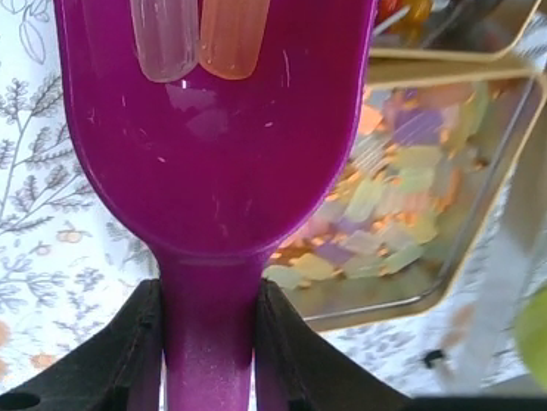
Q1. The point at (201, 404) or the point at (314, 25), which one's closer?
a) the point at (314, 25) b) the point at (201, 404)
A1. a)

Q2. i need the depth for the point at (394, 408)
a) 0.127 m b) 0.071 m
A2. b)

Q3. Relative to the camera, is the point at (230, 0) nearer than the point at (173, 371)?
a) No b) Yes
A3. b)

Q4. i need the depth for the point at (245, 301)
a) 0.059 m b) 0.126 m c) 0.028 m
A4. b)

Q5. How far away does the point at (276, 65) sit from the point where this was shot?
a) 0.079 m b) 0.114 m
A5. b)

Q6. Please determine how far apart the point at (394, 408) and the point at (245, 301) are.
a) 0.137 m b) 0.090 m c) 0.209 m d) 0.059 m
A6. d)

